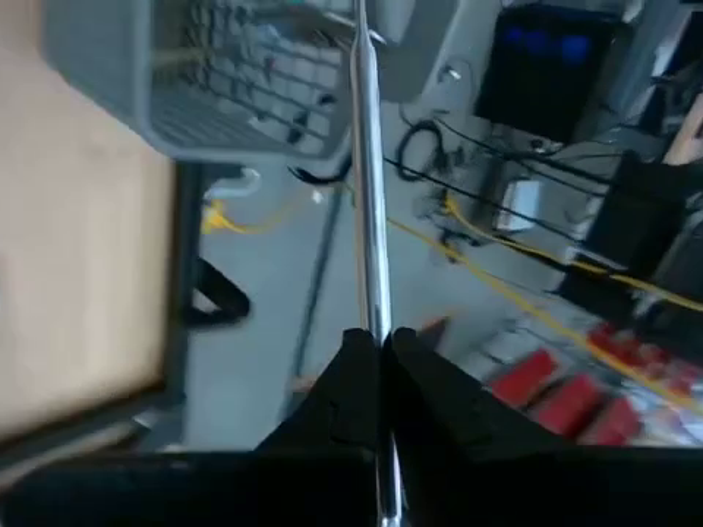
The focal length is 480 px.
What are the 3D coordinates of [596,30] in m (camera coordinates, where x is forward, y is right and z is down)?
(1.835, 0.930, -0.888)

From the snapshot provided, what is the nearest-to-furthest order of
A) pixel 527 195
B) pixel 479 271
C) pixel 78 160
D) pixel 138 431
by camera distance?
pixel 78 160, pixel 138 431, pixel 527 195, pixel 479 271

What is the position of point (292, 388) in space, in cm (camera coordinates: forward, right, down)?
(217.9, -27.7, 57.8)

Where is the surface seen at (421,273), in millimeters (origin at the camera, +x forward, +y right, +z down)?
(2576, 370, 51)

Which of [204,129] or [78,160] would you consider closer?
[204,129]

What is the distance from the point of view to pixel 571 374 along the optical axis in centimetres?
372.4

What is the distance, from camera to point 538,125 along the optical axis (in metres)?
2.062

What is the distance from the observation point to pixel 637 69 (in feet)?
6.404

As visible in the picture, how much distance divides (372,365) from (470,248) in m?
2.852

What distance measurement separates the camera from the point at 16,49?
25.0 cm

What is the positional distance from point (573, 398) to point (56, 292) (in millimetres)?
3709

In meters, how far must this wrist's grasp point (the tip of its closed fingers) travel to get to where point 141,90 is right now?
0.144

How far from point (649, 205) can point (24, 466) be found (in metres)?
2.574

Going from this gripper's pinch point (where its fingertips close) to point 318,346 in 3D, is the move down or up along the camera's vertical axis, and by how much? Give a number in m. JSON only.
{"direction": "down", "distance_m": 0.359}

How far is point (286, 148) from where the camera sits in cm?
22.7

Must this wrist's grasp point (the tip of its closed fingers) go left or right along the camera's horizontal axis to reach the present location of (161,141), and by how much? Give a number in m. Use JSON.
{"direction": "left", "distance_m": 0.085}

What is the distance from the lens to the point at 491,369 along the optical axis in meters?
3.886

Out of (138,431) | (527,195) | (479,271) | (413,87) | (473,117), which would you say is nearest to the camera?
(413,87)

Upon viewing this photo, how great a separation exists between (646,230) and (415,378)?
2.583m

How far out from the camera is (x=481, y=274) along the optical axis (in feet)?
10.544

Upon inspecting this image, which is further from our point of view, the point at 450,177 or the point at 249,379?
the point at 450,177

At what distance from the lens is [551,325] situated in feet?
13.117

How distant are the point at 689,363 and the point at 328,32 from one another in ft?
8.069

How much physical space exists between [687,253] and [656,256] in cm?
11.4

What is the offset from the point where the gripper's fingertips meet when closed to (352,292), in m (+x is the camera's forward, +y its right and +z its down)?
(2.057, -0.006, 0.111)

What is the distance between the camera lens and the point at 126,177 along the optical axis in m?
0.328

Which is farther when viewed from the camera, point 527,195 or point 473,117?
point 527,195
